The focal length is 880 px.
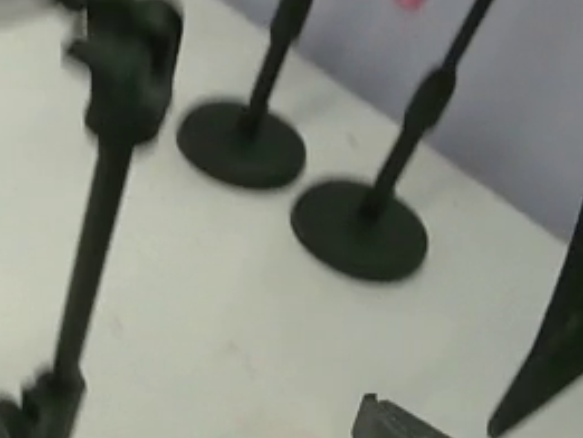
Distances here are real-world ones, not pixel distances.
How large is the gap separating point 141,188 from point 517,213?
35.0cm

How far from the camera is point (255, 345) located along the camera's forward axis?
0.60m

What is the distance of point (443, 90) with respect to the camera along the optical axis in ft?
2.07

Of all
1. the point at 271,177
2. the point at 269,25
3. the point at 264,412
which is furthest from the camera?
the point at 269,25

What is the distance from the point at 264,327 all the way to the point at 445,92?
0.20 m

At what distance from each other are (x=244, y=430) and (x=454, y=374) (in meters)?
0.18

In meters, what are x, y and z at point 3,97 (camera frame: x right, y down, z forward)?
(-0.242, -0.103, 0.721)

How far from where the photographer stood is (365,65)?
2.968 feet

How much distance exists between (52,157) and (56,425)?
39.1 cm

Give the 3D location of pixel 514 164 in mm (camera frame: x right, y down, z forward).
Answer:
(199, -47, 849)

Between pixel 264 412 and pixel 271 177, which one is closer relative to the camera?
pixel 264 412

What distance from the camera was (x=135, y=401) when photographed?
1.735ft

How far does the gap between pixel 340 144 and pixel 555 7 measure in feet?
0.67

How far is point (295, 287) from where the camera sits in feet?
2.16

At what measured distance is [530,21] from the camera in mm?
799

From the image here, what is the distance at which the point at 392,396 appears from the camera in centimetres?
60.7

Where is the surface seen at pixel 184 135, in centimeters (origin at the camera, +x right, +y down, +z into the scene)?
(-9.1, -6.9, 74.0)

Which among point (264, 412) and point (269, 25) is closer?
point (264, 412)

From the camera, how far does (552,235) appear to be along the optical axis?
2.703ft

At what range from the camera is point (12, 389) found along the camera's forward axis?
1.655 ft

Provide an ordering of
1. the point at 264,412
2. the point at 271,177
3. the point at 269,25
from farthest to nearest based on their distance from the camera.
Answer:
the point at 269,25, the point at 271,177, the point at 264,412

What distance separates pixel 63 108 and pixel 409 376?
36.0 centimetres
